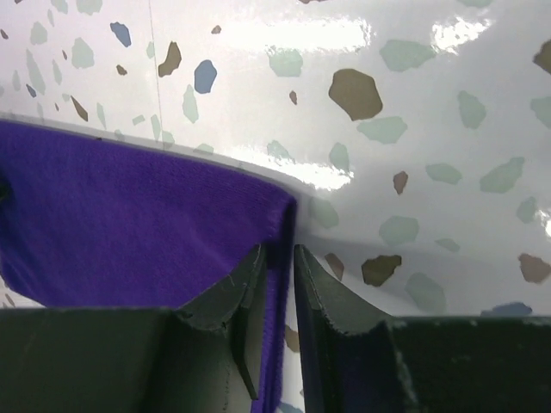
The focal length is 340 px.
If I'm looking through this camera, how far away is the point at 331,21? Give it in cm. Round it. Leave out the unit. 12
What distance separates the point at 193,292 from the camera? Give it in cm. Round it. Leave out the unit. 20
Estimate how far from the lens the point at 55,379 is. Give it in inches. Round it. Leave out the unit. 1
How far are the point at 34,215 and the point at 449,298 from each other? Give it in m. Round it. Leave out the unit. 0.30
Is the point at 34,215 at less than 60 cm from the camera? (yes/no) yes
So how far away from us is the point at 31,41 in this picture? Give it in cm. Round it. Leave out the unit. 21
